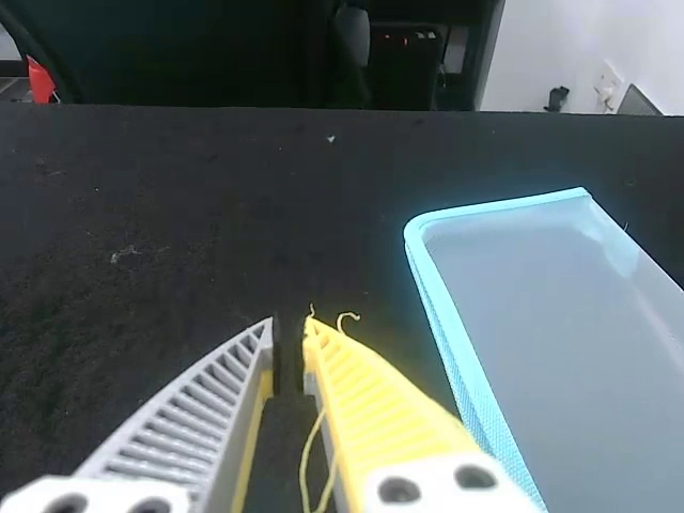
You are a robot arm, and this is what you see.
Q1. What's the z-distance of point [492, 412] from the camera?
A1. Looks like 0.213 metres.

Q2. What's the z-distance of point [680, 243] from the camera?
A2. Looks like 0.310 metres.

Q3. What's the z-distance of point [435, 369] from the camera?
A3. Looks like 0.243 metres.

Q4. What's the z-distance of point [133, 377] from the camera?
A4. Looks like 0.241 metres.

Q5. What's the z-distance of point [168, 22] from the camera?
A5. Looks like 0.606 metres.

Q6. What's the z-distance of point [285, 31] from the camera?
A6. Looks like 0.635 metres.

